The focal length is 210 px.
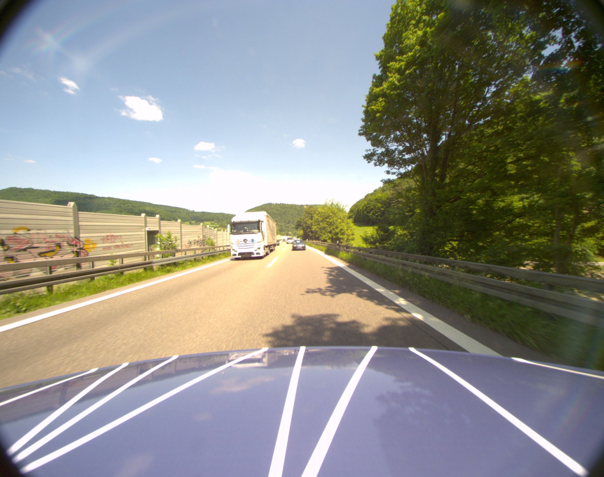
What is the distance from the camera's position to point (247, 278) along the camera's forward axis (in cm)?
916

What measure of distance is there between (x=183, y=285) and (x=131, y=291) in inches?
66.5

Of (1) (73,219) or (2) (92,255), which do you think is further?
(2) (92,255)

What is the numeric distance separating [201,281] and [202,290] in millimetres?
2080

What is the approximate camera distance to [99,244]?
9.85 metres

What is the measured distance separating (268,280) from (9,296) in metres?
6.78

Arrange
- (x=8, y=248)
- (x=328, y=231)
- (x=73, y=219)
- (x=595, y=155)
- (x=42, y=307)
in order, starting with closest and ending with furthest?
(x=42, y=307) < (x=8, y=248) < (x=73, y=219) < (x=595, y=155) < (x=328, y=231)

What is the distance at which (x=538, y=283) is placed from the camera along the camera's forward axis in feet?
27.2

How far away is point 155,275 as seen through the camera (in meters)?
10.5

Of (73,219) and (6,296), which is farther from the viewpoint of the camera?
(73,219)

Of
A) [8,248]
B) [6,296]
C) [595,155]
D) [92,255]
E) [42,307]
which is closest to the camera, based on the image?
[6,296]

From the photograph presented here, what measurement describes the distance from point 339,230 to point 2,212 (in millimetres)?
49440

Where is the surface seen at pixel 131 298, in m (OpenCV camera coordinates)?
(-5.38, 1.81, 6.64)

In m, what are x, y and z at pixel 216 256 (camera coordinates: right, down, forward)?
(-7.70, 1.40, 18.78)

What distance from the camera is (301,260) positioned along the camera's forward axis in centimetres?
1544

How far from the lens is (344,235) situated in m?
52.8

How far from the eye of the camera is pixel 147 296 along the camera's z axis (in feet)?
22.2

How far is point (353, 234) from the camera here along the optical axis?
5656 cm

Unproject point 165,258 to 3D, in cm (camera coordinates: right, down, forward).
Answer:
(-815, 105, 1252)

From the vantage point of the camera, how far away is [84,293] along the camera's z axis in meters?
6.83

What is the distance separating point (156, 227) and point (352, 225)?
48225mm

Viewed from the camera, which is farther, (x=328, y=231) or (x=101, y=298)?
(x=328, y=231)

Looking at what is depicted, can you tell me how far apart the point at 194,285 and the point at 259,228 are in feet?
29.1
